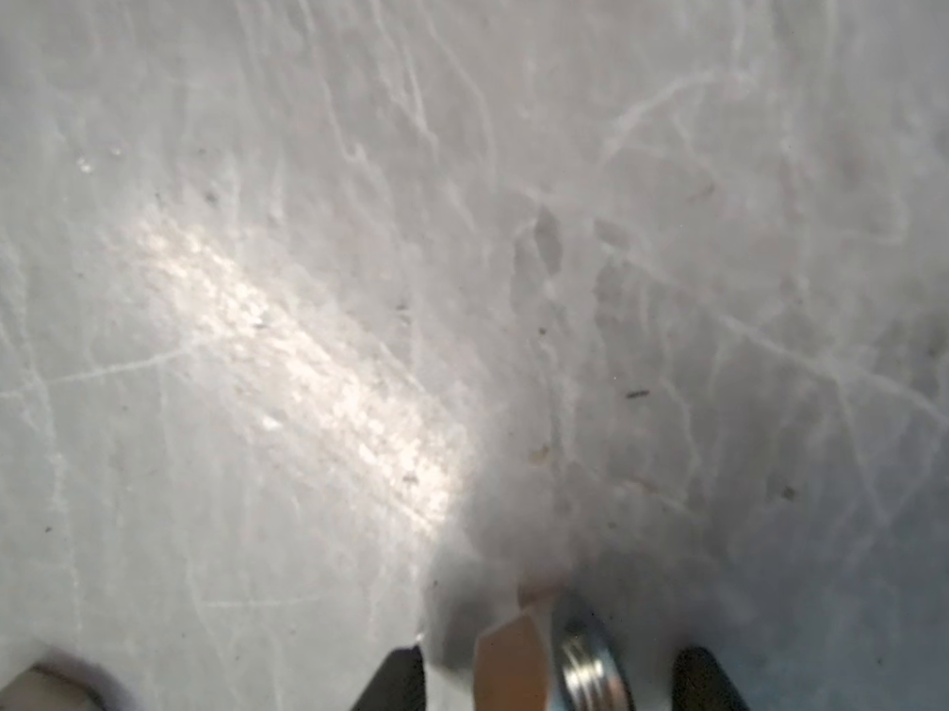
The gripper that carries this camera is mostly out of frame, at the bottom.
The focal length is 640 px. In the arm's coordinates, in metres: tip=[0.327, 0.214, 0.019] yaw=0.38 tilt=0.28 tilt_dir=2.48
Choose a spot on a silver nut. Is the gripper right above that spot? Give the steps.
Silver nut: pixel (552, 696)
Where the gripper would land: (540, 681)
Gap right in the picture ≈ 0.004 m
Gap up in the picture ≈ 0.011 m (measured in the arm's xy plane; from this camera angle, the point appears below the landing spot)
Picture right, in the arm's axes = (cos(yaw), sin(yaw)) = (cos(0.38), sin(0.38)) = (0.929, 0.371)
Picture up, in the arm's axes = (-sin(yaw), cos(yaw)) = (-0.371, 0.929)
Move = gap right × picture right + gap up × picture up = 0.004 × (0.929, 0.371) + 0.011 × (-0.371, 0.929) = (0.000, 0.012) m
New position = tip + move = (0.327, 0.214) + (0.000, 0.012) = (0.327, 0.226) m
Distance to move = √(0.000² + 0.012²) = 0.012 m
Lined up (within 0.02 m)? 0.012 < 0.02, so yes
